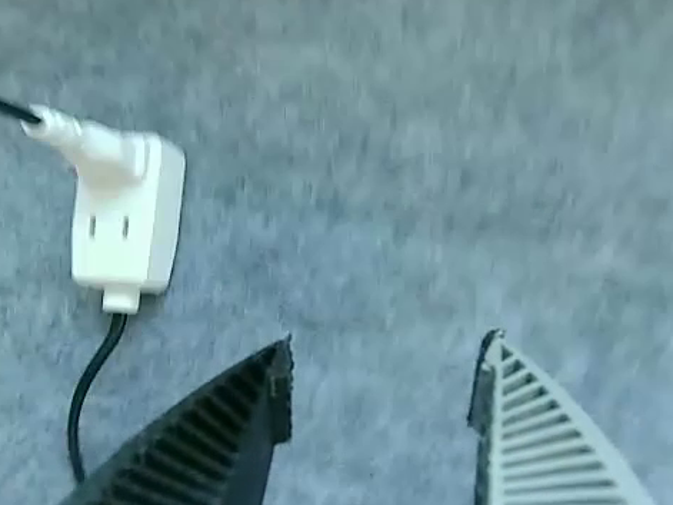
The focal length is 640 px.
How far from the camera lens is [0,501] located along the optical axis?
22.3 cm

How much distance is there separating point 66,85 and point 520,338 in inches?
7.31

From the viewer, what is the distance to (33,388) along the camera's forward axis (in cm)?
22.7

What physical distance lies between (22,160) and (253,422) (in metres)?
0.180

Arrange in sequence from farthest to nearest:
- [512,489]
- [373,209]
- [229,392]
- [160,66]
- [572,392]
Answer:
[160,66]
[373,209]
[572,392]
[229,392]
[512,489]

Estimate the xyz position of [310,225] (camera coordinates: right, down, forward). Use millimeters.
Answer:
(-8, -9, 208)

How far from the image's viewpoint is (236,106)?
0.222 m

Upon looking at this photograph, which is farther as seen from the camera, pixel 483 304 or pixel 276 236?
pixel 276 236

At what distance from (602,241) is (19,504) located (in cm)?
20.9

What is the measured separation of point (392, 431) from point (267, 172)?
0.302 feet

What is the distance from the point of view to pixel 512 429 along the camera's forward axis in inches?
3.99

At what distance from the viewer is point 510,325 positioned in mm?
186

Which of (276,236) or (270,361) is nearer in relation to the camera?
(270,361)

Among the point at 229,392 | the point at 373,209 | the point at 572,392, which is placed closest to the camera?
the point at 229,392

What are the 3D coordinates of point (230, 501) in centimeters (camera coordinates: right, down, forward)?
(-1.6, 3.7, 9.5)

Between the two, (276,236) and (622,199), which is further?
(276,236)

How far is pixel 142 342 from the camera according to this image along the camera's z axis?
0.218 m

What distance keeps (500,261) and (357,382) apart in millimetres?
56

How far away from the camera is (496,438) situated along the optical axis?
3.92 inches

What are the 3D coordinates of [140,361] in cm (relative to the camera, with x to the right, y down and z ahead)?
(-6.6, 3.7, 21.7)

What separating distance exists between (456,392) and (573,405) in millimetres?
81

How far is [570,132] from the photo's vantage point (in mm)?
190

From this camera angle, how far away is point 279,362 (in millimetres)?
124
